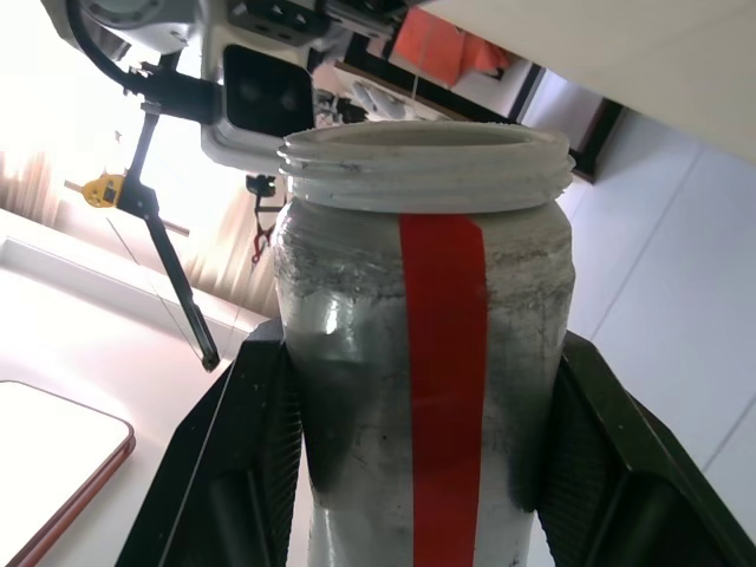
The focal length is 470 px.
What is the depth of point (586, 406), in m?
0.066
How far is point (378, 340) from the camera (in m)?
0.064
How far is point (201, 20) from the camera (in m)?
0.218
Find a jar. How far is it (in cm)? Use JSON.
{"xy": [423, 239], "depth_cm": 6.1}
